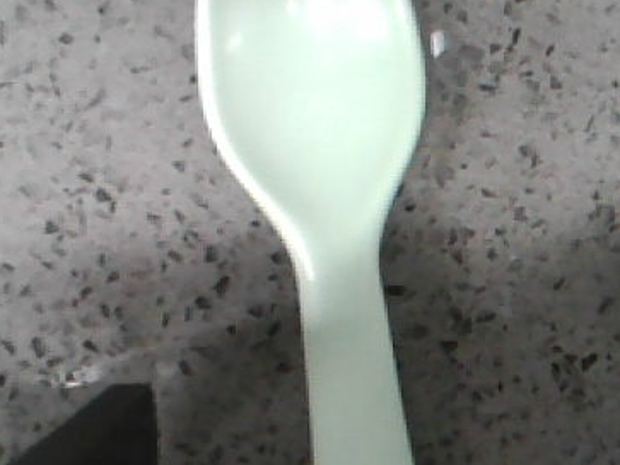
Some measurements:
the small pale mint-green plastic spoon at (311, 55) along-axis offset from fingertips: 23 mm
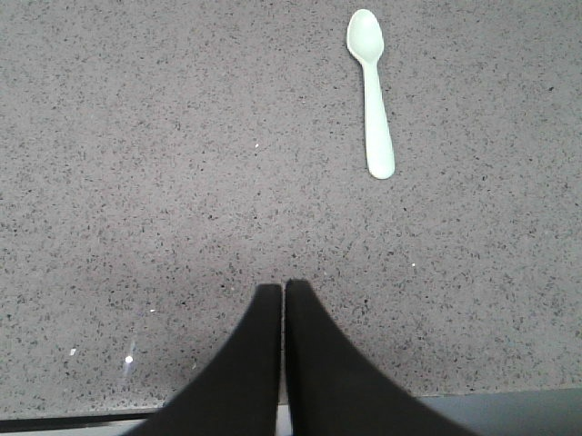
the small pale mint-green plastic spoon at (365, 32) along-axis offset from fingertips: 322 mm
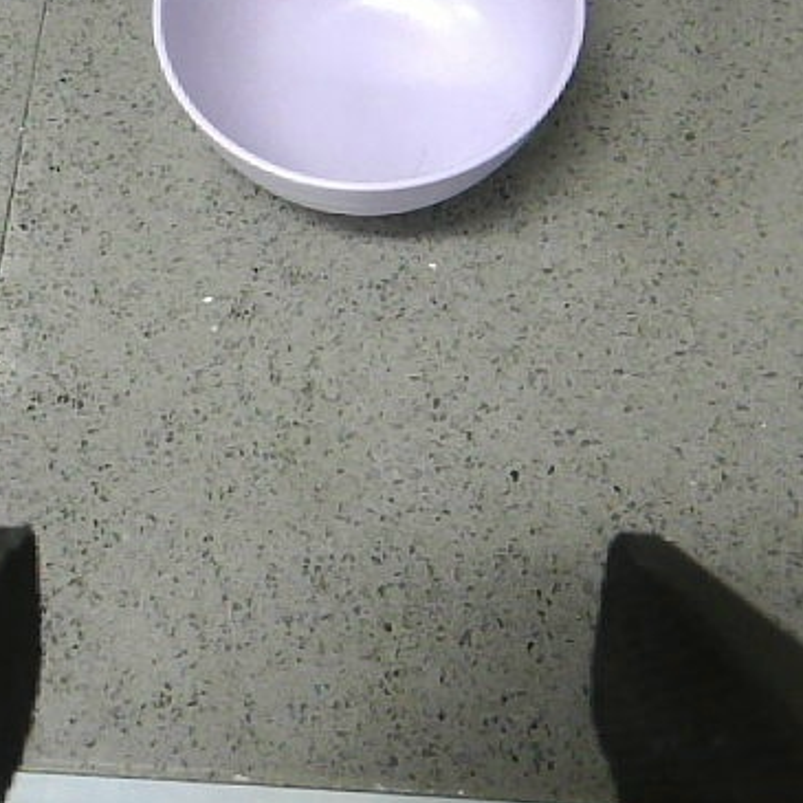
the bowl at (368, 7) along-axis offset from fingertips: 304 mm
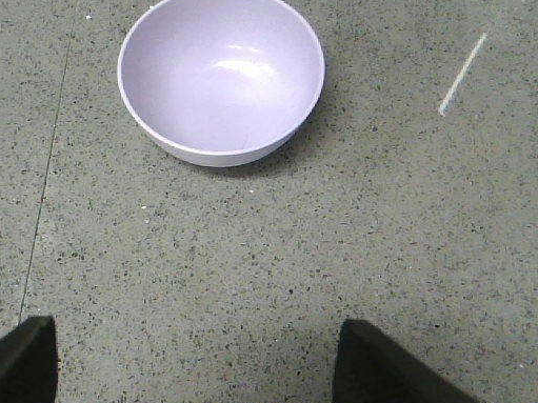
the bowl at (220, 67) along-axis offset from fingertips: 304 mm
